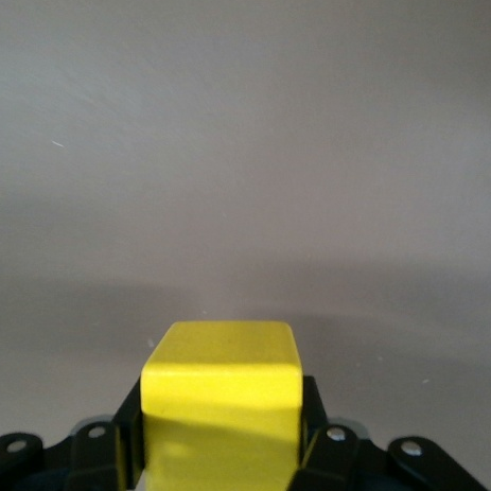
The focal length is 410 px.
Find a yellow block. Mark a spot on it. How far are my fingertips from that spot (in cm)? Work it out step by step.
Where the fingertips would meet: pixel (230, 398), depth ~ 16.4 cm
Yellow block: pixel (224, 400), depth ~ 12.5 cm
Forward = object depth - fingertip depth = 12.5 - 16.4 = -3.9 cm
Right of the fingertips ~ 0.1 cm
Down from the fingertips ~ -1.3 cm
Distance = sqrt(forward**2 + right**2 + down**2) = sqrt((-3.9)**2 + 0.1**2 + (-1.3)**2) = 4.1 cm
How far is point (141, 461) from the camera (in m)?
0.14
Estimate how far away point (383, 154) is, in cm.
26.2
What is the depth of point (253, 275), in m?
0.27
